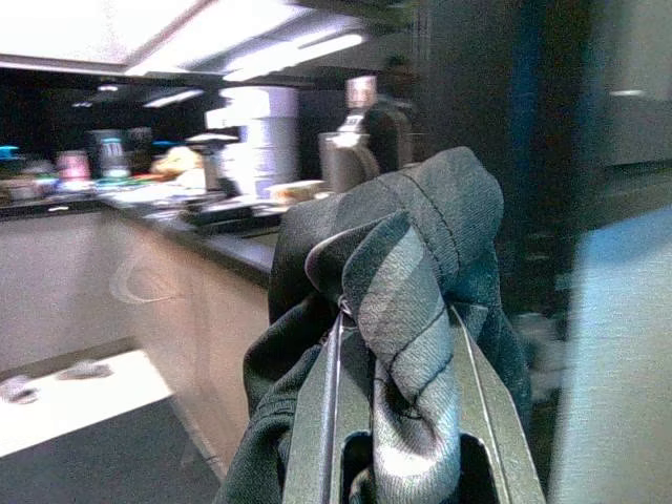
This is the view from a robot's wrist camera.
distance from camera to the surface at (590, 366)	0.308 metres
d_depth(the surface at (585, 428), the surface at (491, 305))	0.223 metres
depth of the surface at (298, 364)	0.099 metres
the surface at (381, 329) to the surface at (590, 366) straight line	0.305 metres
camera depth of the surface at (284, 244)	0.127 metres
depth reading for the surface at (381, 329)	0.068 metres
